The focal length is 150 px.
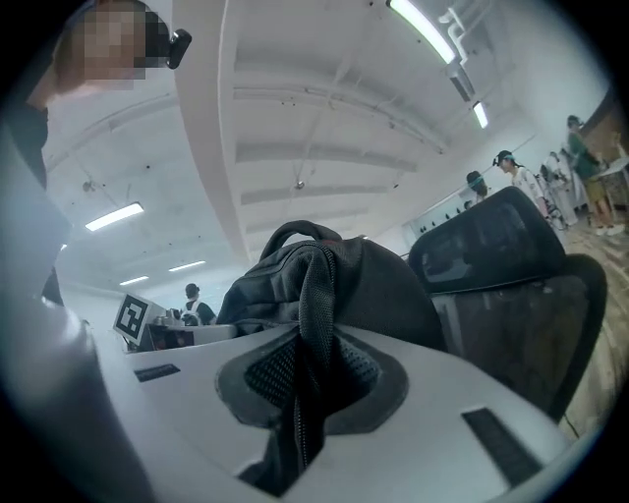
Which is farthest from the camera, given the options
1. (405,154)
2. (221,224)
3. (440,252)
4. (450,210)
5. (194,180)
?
(450,210)

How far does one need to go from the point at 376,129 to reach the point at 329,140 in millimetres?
1098

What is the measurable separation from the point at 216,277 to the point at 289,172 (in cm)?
498.2

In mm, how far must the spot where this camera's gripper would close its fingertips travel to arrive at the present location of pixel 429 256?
395

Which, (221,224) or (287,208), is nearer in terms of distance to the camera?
(221,224)

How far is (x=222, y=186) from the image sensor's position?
42.87 inches

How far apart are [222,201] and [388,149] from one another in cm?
414.6

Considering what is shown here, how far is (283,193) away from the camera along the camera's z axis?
391.0cm

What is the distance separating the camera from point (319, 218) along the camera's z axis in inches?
233.30

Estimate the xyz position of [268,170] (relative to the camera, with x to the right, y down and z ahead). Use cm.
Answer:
(-101.0, -179.7, 299.0)

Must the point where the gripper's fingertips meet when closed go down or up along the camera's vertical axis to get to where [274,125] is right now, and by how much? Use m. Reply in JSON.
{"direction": "up", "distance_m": 2.096}

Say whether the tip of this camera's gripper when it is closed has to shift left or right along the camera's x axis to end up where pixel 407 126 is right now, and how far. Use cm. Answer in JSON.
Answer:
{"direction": "right", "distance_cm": 195.9}

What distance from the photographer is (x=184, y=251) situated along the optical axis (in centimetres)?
427.9

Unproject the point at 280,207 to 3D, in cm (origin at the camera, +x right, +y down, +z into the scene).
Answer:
(-105.8, -136.7, 450.2)

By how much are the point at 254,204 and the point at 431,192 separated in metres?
5.961

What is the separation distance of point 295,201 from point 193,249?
396.5cm

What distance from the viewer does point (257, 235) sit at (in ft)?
17.726

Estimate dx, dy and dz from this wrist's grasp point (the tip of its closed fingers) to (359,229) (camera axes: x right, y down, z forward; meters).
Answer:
(2.370, -1.208, 7.496)

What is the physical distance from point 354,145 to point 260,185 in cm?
240.0

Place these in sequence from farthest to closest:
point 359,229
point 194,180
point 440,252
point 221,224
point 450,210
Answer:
point 359,229 → point 450,210 → point 194,180 → point 221,224 → point 440,252

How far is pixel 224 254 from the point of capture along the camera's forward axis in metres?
5.253

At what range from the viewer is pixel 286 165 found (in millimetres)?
3038

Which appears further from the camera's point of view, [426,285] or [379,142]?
[379,142]

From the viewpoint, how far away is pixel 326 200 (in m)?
5.036

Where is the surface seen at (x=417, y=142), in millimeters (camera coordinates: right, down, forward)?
(2869, -3029, 3110)

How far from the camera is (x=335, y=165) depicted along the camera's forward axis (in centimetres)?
354.3

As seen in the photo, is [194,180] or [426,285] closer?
[426,285]
